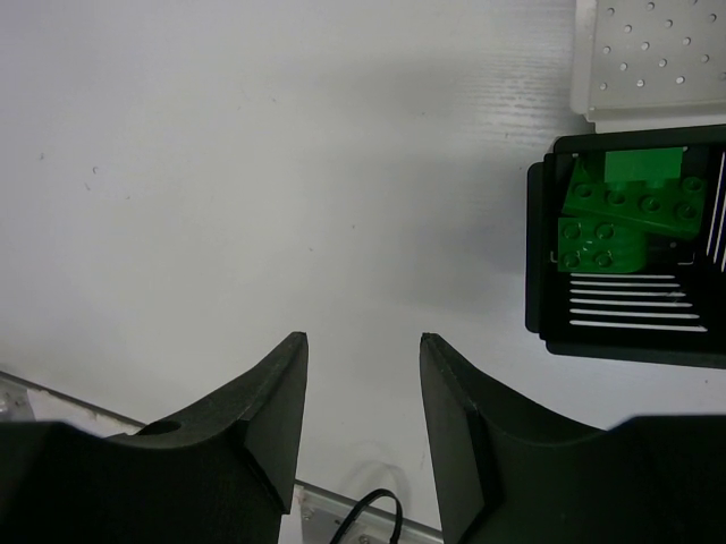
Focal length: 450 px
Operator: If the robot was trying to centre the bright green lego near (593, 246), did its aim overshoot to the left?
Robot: Yes
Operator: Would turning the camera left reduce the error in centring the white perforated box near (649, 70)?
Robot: No
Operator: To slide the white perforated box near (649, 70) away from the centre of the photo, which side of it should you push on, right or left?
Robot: Left
